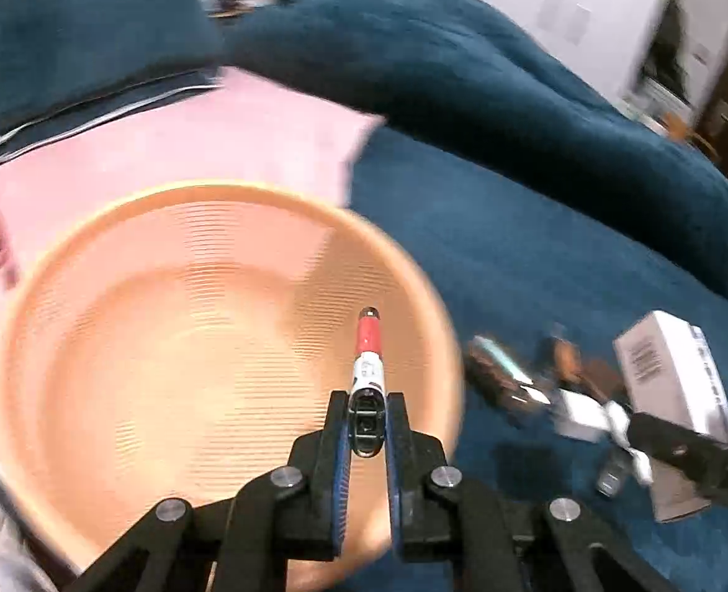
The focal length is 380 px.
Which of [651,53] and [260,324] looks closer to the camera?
[260,324]

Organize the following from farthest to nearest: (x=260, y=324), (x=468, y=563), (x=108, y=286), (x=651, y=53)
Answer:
1. (x=651, y=53)
2. (x=260, y=324)
3. (x=108, y=286)
4. (x=468, y=563)

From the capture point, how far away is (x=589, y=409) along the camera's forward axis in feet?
0.985

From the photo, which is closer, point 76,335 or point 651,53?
point 76,335

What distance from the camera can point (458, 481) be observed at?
0.077 m

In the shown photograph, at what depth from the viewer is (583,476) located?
0.270 meters

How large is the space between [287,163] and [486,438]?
435 millimetres

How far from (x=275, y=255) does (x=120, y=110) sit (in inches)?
21.31

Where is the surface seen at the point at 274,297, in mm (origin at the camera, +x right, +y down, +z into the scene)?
(-73, 1, 308)

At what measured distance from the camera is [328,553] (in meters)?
0.064

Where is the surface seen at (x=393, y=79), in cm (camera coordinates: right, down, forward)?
(5.5, -41.5, 65.1)

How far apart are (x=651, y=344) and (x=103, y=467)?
0.309m

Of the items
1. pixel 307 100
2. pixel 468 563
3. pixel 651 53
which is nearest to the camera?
pixel 468 563

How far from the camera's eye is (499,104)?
60.0 centimetres

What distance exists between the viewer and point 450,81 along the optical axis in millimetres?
614

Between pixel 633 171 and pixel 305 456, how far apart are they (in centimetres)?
74.4

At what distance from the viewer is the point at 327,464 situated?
0.084 metres

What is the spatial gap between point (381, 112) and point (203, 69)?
409 millimetres

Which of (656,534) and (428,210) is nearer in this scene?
(656,534)

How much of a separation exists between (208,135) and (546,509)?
2.070 feet

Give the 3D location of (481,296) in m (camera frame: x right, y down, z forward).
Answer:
(0.130, 0.000, 0.408)

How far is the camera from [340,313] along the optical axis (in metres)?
0.287

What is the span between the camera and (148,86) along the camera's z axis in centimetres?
57.7
